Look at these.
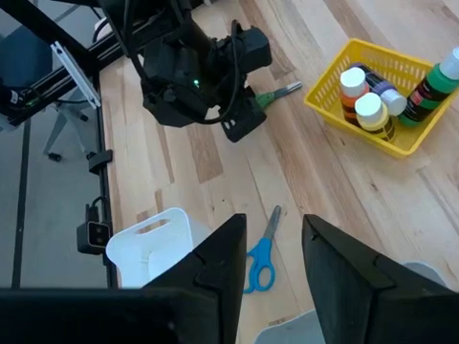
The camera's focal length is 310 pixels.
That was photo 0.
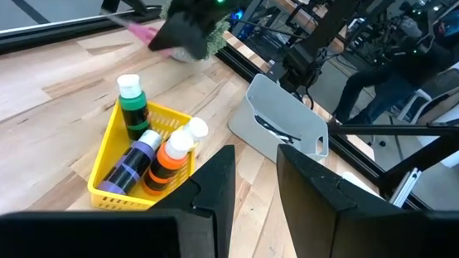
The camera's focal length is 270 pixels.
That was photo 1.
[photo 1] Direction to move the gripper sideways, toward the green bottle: left.
